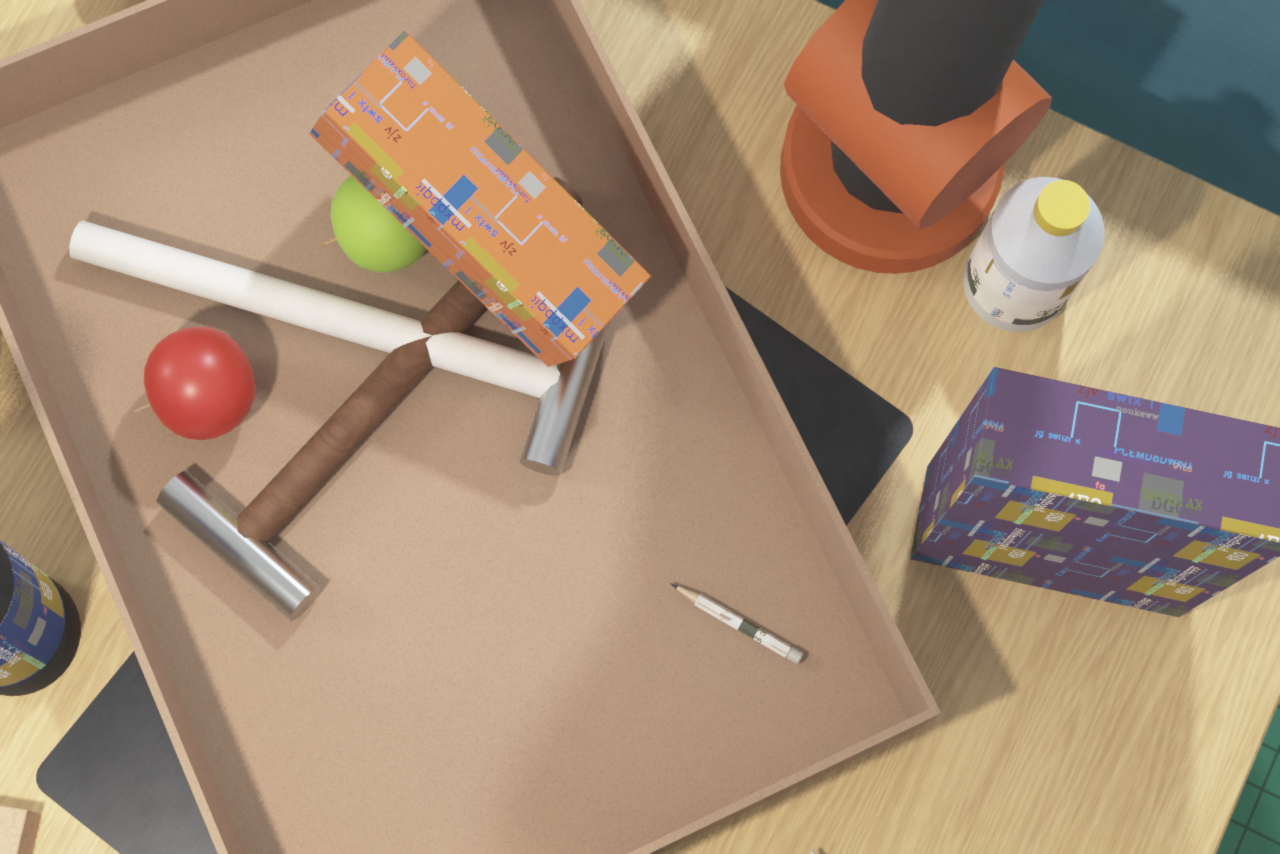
Prompt: Estimate how far from the lens the hammer seen at (x=362, y=329) is. Use centimetres. No need to be exact.
Response: 126 cm

Prompt: So how far away from us is pixel (x=377, y=837) in this picture, in centimetres? No need to be exact.
Response: 120 cm

Prompt: Tell me the distance from the viewpoint to the pencil seen at (x=742, y=625). Use centimetres. No need to be exact.
Response: 123 cm

